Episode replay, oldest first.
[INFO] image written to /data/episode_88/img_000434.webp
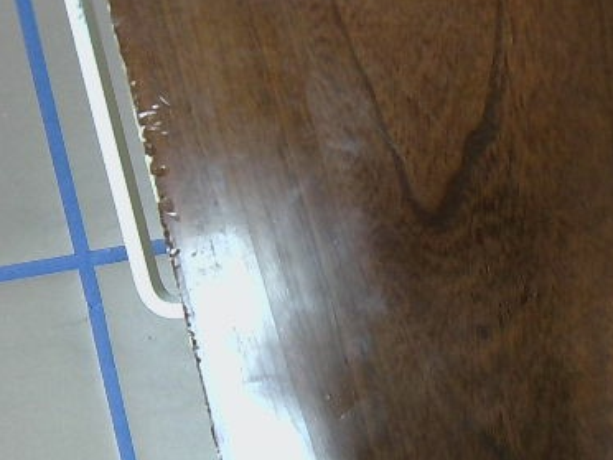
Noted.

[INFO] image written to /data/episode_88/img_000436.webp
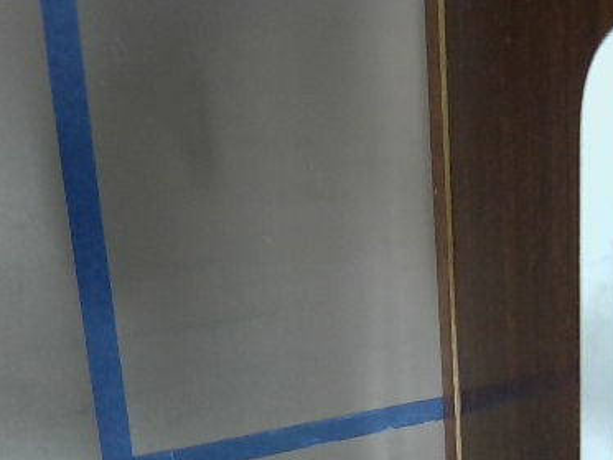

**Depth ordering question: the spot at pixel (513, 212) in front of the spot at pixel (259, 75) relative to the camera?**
Yes.

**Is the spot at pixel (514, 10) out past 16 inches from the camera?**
No.

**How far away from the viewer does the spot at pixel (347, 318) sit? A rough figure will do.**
11 inches.

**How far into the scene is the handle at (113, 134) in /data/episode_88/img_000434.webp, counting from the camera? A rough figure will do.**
14 inches.

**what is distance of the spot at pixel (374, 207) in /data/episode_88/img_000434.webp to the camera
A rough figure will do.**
11 inches.

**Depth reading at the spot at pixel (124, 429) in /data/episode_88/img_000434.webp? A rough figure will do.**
21 inches.

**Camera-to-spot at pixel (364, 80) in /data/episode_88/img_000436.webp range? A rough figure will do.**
11 inches.

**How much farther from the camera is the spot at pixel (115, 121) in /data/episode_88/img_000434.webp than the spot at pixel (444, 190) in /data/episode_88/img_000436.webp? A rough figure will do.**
3 inches.

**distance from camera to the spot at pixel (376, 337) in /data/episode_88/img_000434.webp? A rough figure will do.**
11 inches.

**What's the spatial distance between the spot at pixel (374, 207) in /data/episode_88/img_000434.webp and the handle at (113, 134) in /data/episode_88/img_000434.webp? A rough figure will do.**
5 inches.

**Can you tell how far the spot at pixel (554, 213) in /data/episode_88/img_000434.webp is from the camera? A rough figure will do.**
11 inches.

